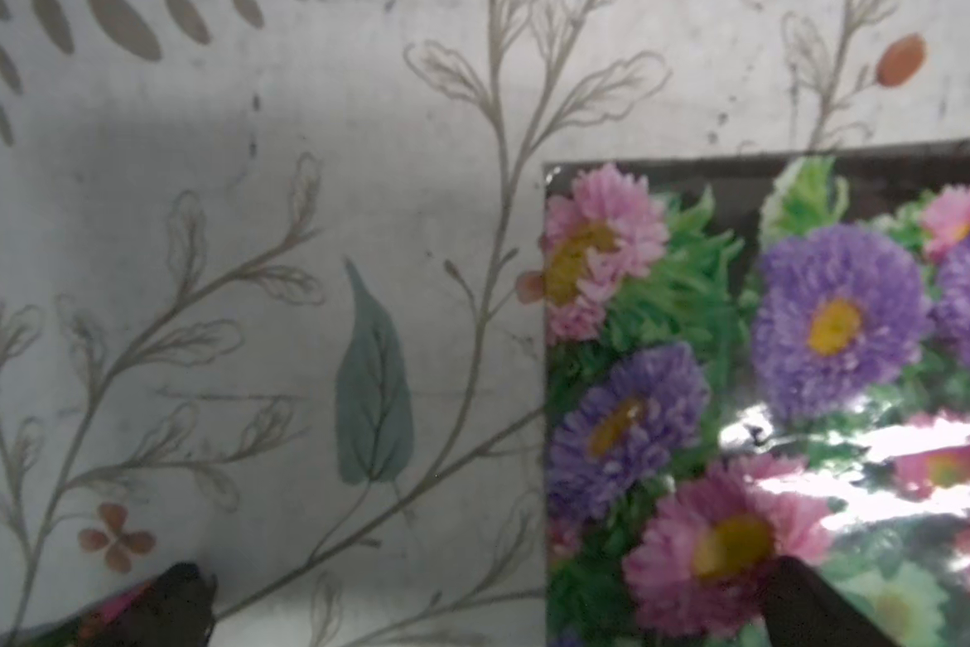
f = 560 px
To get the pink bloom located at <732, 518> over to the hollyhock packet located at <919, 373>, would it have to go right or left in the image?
right
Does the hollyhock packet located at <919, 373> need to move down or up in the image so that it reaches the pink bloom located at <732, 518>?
down
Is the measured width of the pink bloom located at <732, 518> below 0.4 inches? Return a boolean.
False
